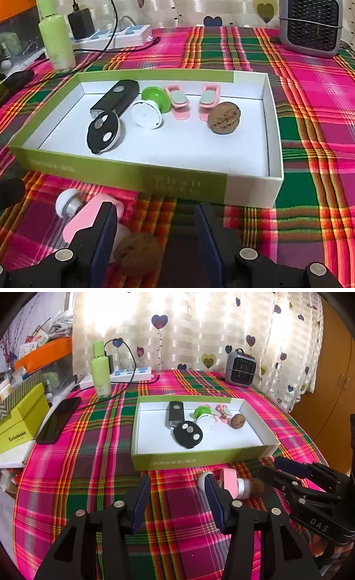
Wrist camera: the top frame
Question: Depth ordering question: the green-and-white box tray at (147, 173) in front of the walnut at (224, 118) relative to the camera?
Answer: yes

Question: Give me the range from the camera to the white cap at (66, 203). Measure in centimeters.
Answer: 15.7 centimeters

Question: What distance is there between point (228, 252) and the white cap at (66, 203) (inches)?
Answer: 4.9 inches

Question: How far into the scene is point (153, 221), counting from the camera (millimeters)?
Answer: 165 millimeters

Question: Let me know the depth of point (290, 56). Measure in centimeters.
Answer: 36.1 centimeters

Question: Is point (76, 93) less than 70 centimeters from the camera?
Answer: yes

